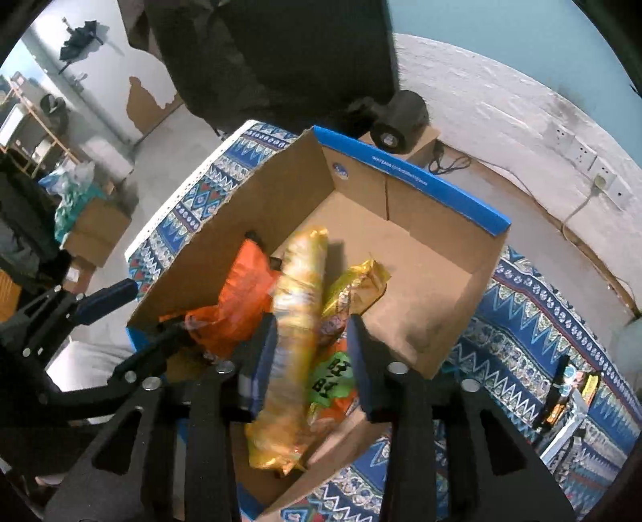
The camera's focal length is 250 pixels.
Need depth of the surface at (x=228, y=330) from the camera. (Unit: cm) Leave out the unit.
23
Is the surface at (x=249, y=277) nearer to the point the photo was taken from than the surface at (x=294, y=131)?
Yes
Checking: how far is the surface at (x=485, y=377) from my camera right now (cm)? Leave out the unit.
18
